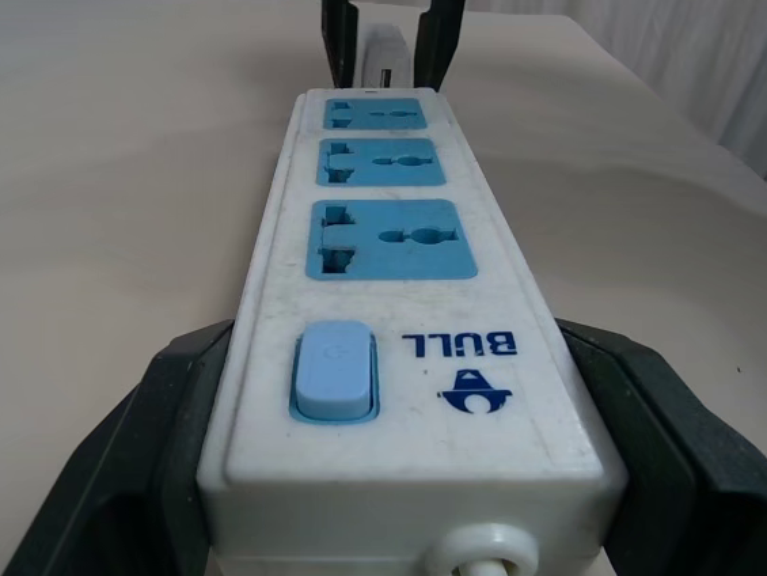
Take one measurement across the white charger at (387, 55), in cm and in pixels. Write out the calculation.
Actual size ≈ 2.2 cm
Opposite edges: (361, 55), (412, 55)
Size in the image = 412 - 361 = 51 px
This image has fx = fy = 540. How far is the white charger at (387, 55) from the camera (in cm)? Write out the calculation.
Depth = focal length · actual size / size in the image = 540 · 2.2 / 51 = 23.3 cm
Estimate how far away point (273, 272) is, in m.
0.106
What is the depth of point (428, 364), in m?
0.082
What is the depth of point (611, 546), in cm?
7.2
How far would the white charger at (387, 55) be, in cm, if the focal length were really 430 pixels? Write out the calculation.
Depth = focal length · actual size / size in the image = 430 · 2.2 / 51 = 18.5 cm
